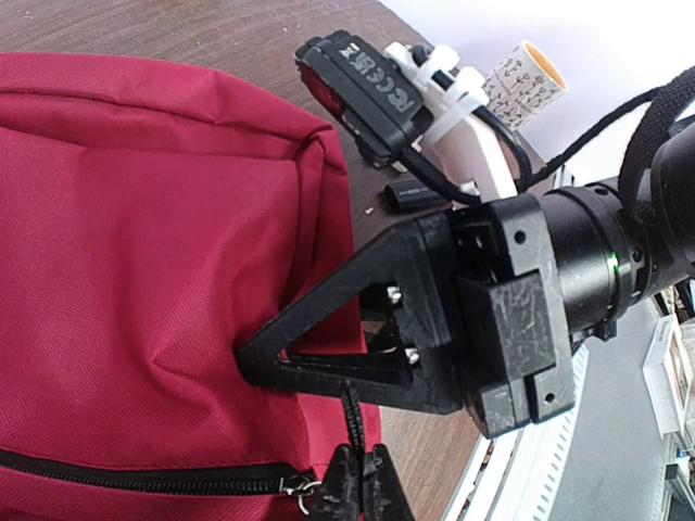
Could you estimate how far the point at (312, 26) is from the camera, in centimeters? That's 35.6cm.
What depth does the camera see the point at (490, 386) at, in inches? It's roughly 3.5in from the lens.
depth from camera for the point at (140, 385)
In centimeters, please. 11.4cm or so.
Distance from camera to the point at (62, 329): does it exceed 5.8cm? Yes
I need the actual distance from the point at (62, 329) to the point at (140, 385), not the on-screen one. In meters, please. roughly 0.038m
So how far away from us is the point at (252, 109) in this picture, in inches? Looks like 7.5in.
